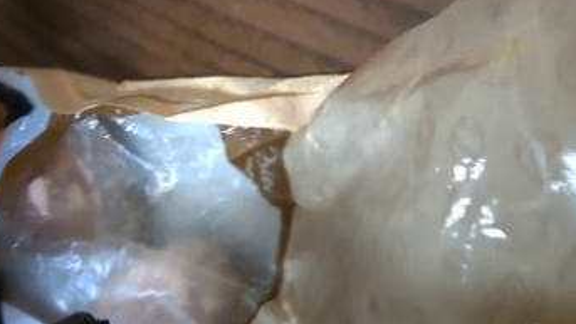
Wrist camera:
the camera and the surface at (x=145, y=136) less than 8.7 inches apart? Yep
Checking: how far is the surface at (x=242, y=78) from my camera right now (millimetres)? 127 millimetres
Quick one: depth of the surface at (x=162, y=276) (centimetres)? 12.7 centimetres
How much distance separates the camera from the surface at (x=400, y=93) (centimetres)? 8.9 centimetres
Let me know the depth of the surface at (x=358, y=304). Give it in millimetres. 94 millimetres
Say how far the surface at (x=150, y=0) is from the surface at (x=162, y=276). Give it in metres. 0.067 metres
